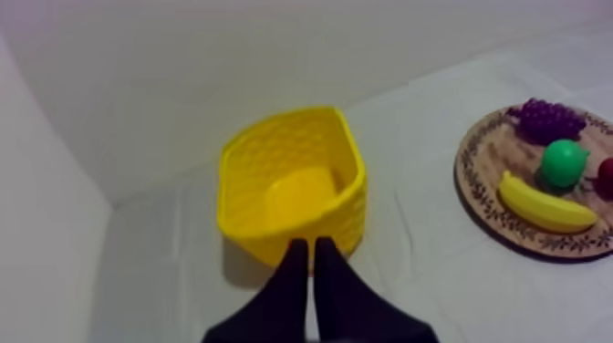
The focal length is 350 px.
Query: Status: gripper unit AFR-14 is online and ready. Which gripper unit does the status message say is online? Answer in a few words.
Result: AFR-14
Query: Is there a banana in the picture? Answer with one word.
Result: Yes
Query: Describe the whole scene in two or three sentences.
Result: A yellow basket sits on a pale surface, with a round decorated plate of toy-like fruit to its right. The plate holds a purple bunch of grapes, a round green fruit, a yellow banana and a red item at the edge of the view. Dark gripper fingers reach in from the bottom of the picture.
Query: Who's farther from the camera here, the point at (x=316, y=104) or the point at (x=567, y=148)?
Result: the point at (x=316, y=104)
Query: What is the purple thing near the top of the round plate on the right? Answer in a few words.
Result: A bunch of grapes
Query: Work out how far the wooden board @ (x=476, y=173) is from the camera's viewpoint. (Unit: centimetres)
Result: 48.2 centimeters
